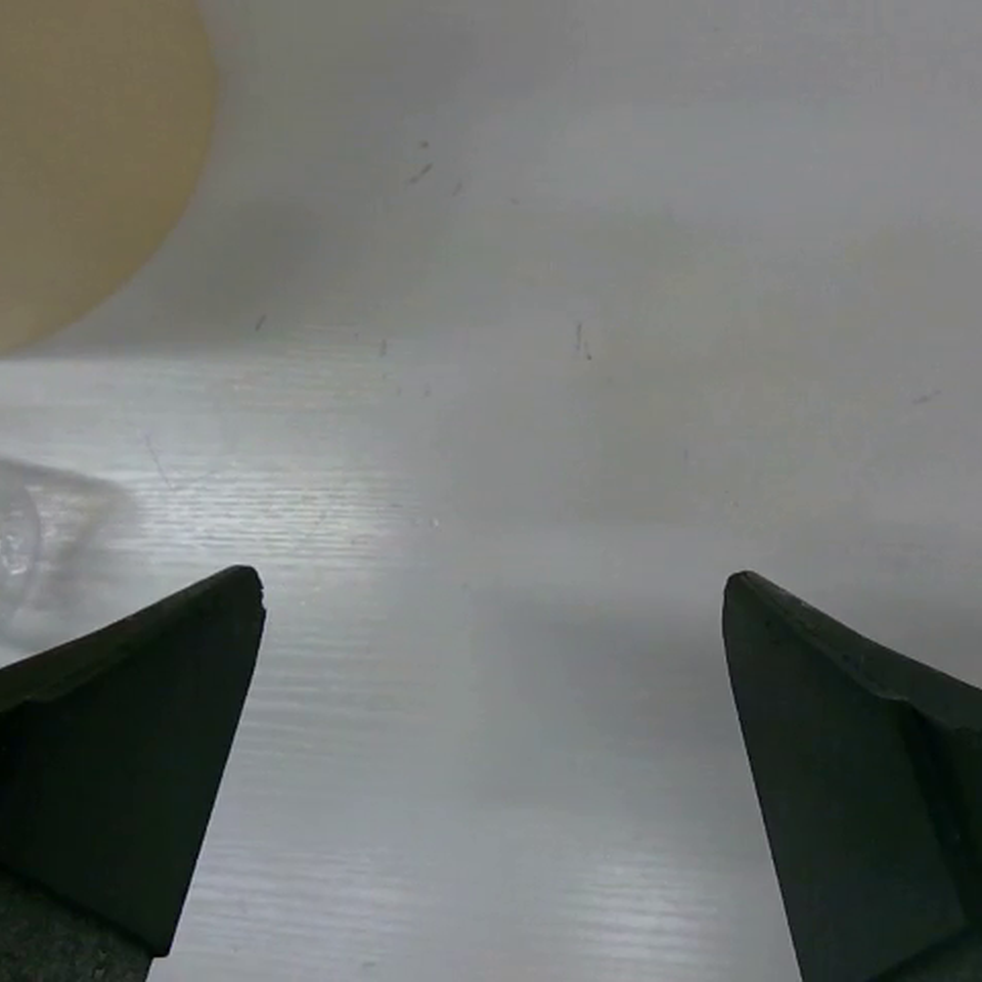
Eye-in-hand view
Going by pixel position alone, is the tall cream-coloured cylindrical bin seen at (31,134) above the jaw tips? Yes
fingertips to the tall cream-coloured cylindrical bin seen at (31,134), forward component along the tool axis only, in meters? 0.136 meters
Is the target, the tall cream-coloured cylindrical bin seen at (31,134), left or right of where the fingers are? Left
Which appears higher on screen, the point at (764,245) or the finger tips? The point at (764,245)
